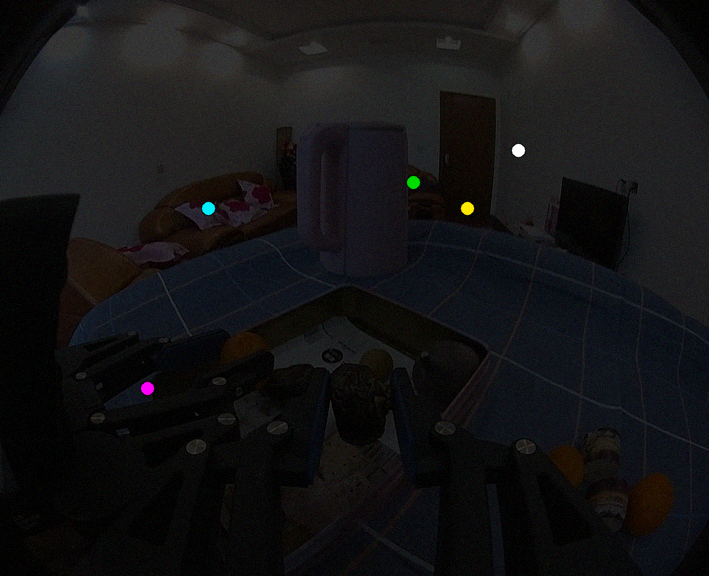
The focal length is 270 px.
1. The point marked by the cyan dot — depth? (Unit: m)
1.92m
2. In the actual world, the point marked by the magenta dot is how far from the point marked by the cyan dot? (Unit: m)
2.21m
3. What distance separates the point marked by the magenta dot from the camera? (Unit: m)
0.18m
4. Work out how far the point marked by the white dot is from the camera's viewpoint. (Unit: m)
2.54m
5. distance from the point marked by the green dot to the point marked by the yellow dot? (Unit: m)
1.22m
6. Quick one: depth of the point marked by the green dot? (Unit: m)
3.19m
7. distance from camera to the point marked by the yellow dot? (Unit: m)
3.87m
